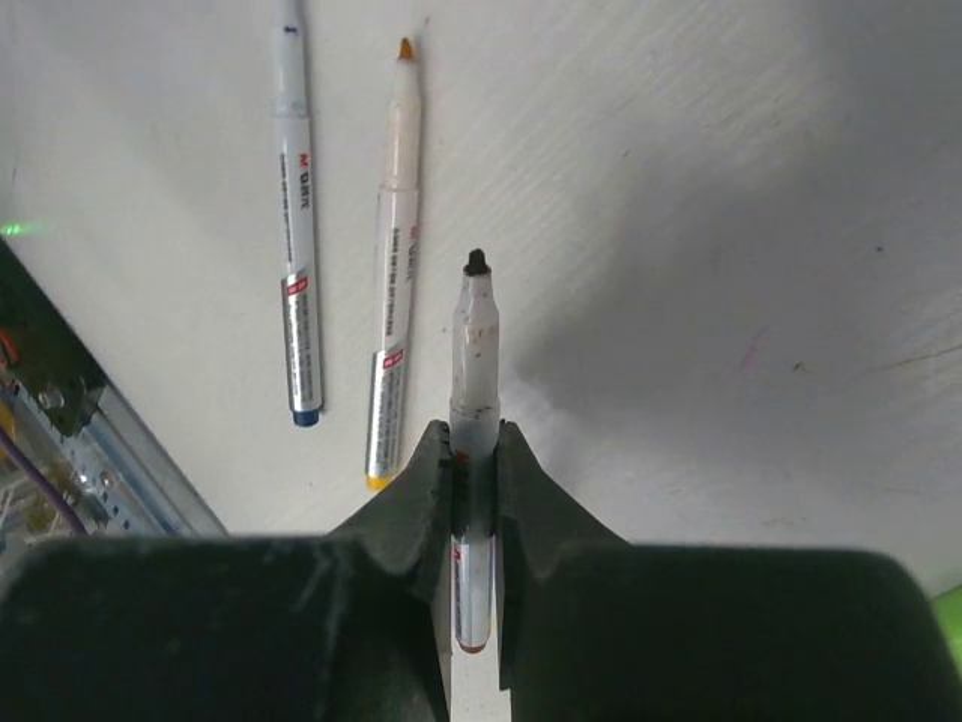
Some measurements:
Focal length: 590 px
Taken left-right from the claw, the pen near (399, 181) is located 2.0cm to the left.
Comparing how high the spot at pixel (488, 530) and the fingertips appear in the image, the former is lower.
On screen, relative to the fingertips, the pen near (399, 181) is higher.
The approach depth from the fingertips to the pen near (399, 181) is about 4.8cm.
